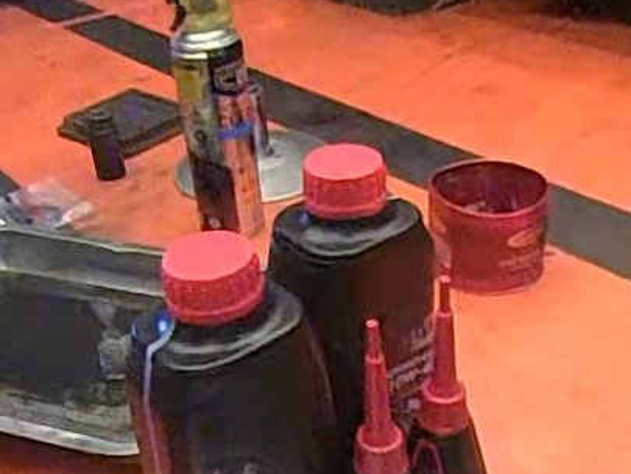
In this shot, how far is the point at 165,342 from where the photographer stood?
1.281 ft

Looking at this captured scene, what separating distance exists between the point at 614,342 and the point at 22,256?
55.5 cm

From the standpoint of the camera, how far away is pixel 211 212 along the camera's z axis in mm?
875

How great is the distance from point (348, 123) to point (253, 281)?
0.769 metres

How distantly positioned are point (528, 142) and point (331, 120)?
0.266 metres

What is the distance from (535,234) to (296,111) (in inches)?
18.57

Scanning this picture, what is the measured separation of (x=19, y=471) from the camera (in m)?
0.588

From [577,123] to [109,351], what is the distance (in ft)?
2.015

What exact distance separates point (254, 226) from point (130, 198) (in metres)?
0.174

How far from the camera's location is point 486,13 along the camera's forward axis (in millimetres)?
1356

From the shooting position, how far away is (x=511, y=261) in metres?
0.743

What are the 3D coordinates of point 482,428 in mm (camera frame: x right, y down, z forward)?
(116, 133, 616)

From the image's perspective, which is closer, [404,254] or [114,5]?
[404,254]

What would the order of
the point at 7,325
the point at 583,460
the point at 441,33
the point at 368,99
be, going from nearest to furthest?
the point at 583,460 < the point at 7,325 < the point at 368,99 < the point at 441,33

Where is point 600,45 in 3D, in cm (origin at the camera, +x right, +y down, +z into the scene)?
(40.9, -27.4, 128.3)

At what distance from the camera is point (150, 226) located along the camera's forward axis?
928 millimetres

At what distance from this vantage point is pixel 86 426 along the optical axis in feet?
2.115

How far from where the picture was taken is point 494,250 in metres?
0.737

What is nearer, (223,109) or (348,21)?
(223,109)

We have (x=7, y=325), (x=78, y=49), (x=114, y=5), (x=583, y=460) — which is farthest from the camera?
(x=114, y=5)

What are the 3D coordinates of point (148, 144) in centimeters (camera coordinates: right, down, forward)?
(-21.1, -11.7, 111.4)

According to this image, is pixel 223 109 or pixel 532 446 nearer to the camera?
pixel 532 446

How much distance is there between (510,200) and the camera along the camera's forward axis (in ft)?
2.604
